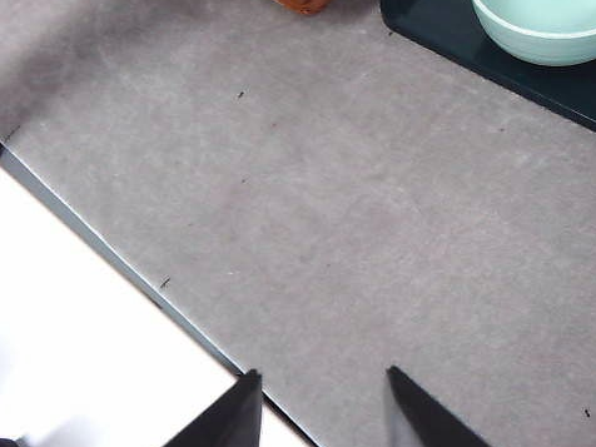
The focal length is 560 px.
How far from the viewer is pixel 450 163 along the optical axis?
0.369 meters

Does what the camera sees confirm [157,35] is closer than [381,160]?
No

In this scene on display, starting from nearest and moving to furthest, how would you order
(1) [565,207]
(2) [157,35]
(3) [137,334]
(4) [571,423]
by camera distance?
(4) [571,423] → (1) [565,207] → (3) [137,334] → (2) [157,35]

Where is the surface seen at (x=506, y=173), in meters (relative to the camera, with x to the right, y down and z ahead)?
(0.132, -0.032, 0.354)

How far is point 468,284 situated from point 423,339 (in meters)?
0.043

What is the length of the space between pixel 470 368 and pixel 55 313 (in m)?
0.288

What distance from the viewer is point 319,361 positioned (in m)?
0.340

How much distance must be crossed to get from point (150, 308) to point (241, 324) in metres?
0.068

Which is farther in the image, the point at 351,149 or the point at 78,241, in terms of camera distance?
the point at 78,241

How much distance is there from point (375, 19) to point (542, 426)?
0.309 m

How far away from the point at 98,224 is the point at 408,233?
23.5 cm

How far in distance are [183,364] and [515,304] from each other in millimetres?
209

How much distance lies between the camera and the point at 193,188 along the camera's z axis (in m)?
0.423

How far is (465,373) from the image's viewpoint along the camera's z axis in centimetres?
31.2

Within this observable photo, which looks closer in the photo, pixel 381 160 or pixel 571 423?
pixel 571 423

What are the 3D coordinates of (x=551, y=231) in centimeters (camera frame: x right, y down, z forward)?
(15.0, 0.4, 33.0)

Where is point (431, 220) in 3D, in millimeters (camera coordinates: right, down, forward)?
(85, -2, 356)

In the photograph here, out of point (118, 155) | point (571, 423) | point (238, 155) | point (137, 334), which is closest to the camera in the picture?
point (571, 423)

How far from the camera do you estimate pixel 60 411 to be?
0.375 metres

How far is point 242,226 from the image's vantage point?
1.301ft

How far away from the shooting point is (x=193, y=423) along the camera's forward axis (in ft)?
0.311

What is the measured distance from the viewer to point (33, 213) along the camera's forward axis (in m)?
0.458

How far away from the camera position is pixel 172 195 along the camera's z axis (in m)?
0.426
